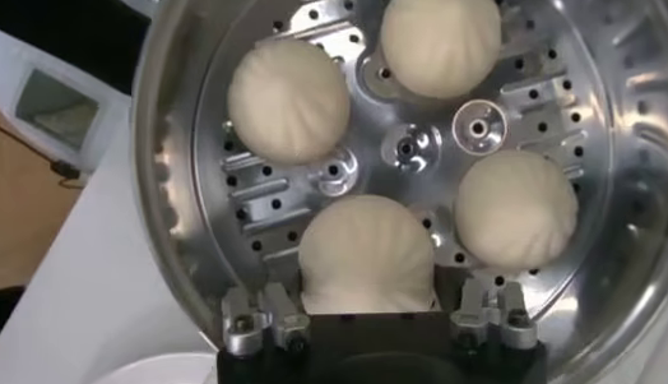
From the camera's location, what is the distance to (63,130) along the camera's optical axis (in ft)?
3.31

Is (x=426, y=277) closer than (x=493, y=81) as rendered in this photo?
Yes

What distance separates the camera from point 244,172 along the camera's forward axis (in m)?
0.28

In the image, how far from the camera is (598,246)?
25.9 centimetres

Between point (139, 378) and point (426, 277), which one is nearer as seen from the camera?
point (426, 277)

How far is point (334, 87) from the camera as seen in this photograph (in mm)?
254

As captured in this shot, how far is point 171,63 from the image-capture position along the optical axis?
230 millimetres

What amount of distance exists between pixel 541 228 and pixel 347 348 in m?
0.14

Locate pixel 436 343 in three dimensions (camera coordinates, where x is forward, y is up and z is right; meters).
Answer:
(0.143, -0.052, 0.035)

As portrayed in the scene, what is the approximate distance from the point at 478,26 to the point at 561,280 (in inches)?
6.66

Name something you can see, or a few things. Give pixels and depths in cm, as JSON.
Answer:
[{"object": "steamer", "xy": [662, 135], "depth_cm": 22.9}]

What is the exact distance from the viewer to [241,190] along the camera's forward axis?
0.28 metres

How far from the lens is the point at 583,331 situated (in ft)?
0.77

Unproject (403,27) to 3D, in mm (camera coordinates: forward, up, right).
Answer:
(242, 96, 41)

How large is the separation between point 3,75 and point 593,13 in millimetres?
1145

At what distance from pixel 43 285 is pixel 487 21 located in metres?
0.47

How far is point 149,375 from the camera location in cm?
41.4

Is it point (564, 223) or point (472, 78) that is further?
point (472, 78)
